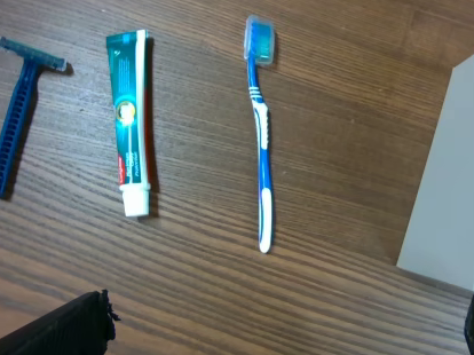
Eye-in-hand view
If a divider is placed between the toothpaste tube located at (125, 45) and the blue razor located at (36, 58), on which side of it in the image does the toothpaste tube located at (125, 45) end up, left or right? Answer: Right.
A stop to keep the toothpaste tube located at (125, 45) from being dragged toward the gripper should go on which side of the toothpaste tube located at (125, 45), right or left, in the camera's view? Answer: Right.
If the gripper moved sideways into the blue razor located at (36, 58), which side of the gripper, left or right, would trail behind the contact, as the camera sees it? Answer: Right.
